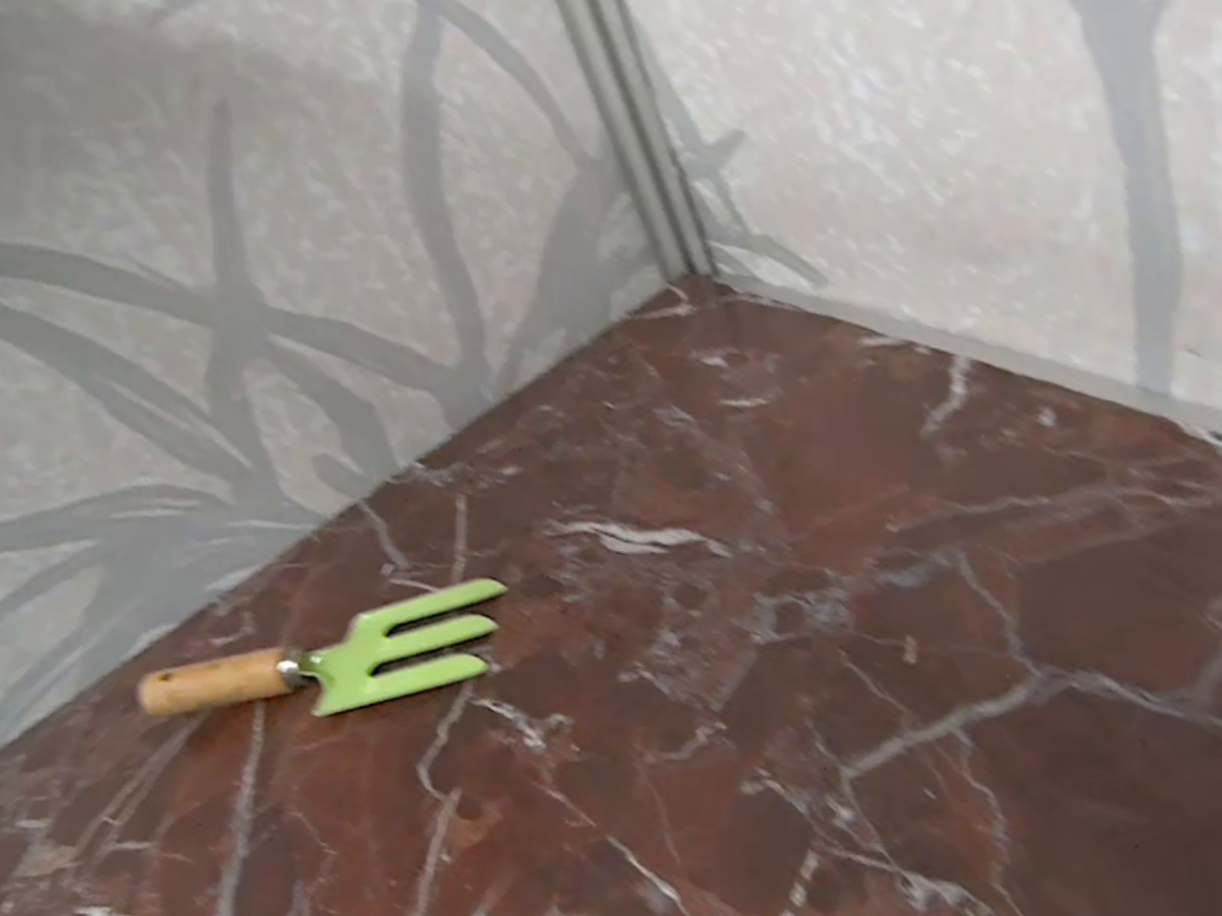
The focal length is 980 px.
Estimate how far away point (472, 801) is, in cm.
40.4
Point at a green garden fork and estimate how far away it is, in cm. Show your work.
Pixel: (363, 670)
Endpoints: (172, 715), (492, 623)
Apparent span = sqrt((492 - 172)^2 + (715 - 623)^2) = 333 px
Real span ≈ 17.8 cm
Depth = focal length * real span / apparent span = 980 * 17.8 / 333 = 52.4 cm
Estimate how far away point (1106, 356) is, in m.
0.49
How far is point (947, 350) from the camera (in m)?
0.53
